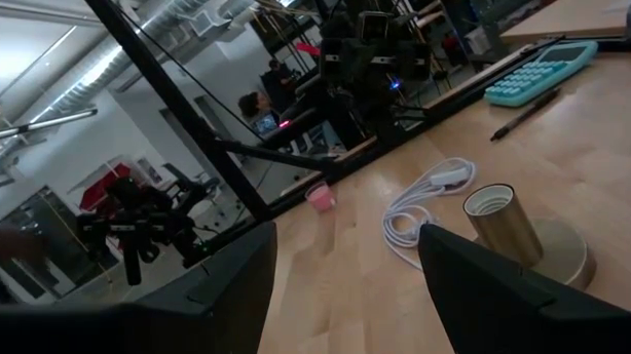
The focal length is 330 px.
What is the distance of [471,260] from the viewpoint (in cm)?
7.5

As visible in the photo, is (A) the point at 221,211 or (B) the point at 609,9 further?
(A) the point at 221,211

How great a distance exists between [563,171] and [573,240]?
12.8 cm

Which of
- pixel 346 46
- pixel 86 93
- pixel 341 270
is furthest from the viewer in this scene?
pixel 86 93

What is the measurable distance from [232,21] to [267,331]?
184.62 inches

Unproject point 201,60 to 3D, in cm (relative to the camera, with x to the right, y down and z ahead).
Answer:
(-158.6, -163.8, 463.3)

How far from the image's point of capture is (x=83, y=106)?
4.533 meters

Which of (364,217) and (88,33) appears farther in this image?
(88,33)

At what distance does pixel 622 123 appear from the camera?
37.2cm

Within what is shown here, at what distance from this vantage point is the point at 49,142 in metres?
4.617

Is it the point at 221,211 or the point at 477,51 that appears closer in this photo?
the point at 477,51

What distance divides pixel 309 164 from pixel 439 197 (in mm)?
380

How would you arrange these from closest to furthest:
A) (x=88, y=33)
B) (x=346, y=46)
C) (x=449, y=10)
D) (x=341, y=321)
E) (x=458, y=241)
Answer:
(x=458, y=241), (x=341, y=321), (x=346, y=46), (x=449, y=10), (x=88, y=33)

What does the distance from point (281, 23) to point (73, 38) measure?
2.450 meters

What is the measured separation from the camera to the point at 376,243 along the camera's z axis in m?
0.467

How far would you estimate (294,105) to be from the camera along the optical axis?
1.267 metres

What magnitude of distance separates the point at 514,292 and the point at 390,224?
42.7cm

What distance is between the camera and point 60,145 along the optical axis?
15.229 ft

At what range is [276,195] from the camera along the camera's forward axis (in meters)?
0.937

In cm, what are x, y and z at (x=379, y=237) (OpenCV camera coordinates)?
(9.2, 8.6, 47.5)

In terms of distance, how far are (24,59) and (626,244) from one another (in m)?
4.780

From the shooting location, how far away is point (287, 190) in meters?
0.906

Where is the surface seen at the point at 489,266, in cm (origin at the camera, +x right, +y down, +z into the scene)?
(3.8, 2.0, 7.2)
